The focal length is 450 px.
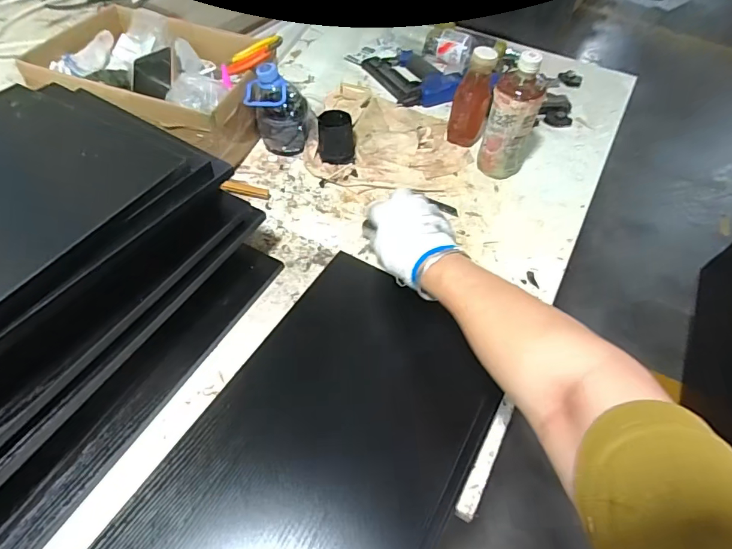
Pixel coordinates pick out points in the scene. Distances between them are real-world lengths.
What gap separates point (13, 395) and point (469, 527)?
1174 mm

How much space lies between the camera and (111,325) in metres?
0.42

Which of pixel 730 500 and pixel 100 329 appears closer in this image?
pixel 730 500

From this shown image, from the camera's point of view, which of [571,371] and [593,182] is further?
[593,182]

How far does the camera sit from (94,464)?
435mm

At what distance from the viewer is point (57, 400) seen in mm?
390

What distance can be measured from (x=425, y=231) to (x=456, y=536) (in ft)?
3.51

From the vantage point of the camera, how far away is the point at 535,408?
0.31m

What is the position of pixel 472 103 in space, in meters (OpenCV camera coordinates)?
(0.181, -0.289, 0.758)

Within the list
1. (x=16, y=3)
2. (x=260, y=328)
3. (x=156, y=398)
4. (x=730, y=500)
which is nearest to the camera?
(x=730, y=500)

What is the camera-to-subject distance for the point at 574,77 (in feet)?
3.26

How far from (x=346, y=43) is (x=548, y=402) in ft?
3.21

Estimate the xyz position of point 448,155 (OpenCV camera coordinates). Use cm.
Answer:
(14.6, -21.0, 78.9)

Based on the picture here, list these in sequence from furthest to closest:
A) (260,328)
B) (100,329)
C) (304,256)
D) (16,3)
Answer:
(16,3) → (304,256) → (260,328) → (100,329)

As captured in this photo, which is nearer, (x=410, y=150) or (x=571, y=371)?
(x=571, y=371)

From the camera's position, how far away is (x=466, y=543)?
119.8 cm

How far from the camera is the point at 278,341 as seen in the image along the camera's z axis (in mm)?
509

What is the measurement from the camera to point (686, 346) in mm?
1630

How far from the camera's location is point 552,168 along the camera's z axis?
81.1cm

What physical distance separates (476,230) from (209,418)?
0.47 metres

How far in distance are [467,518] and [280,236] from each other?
0.42 meters

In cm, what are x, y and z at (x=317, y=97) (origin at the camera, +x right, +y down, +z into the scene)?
(-9.6, -35.3, 89.4)

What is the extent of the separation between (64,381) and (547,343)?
1.315 ft
